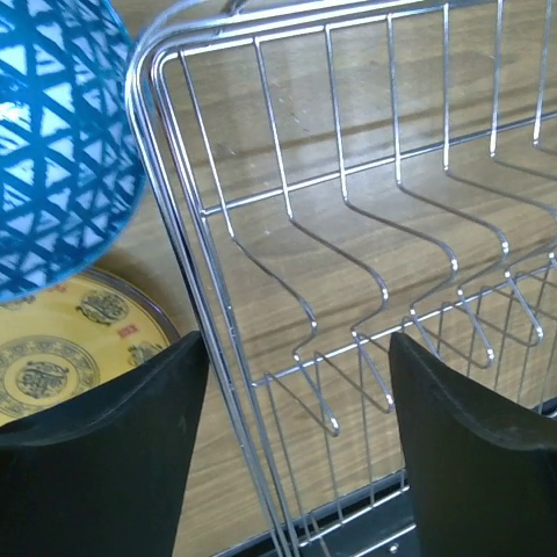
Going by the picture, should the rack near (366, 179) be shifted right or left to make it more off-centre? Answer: Right.
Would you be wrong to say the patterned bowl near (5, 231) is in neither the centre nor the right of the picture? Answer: No.
